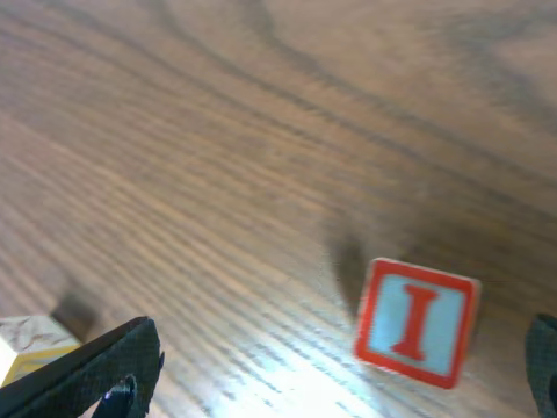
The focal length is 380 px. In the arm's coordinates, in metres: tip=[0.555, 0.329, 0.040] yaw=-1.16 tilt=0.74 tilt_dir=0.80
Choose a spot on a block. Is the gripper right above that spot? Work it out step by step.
Block: at (19, 343)
Spot straight below the gripper: (360, 338)
Offset right in the picture ~ -0.152 m
Offset up in the picture ~ -0.008 m
Picture right, in the arm's axes = (cos(yaw), sin(yaw)) = (cos(-1.16), sin(-1.16)) = (0.399, -0.917)
Picture up, in the arm's axes = (-sin(yaw), cos(yaw)) = (0.917, 0.399)
Move = offset right * picture right + offset up * picture up = -0.152 * (0.399, -0.917) + (-0.008) * (0.917, 0.399) = (-0.068, 0.136) m
New position = tip + move = (0.555, 0.329) + (-0.068, 0.136) = (0.487, 0.465) m
Distance to move = sqrt((-0.068)**2 + 0.136**2) = 0.152 m
Lined up (within 0.02 m)? 0.152 >= 0.02, so no
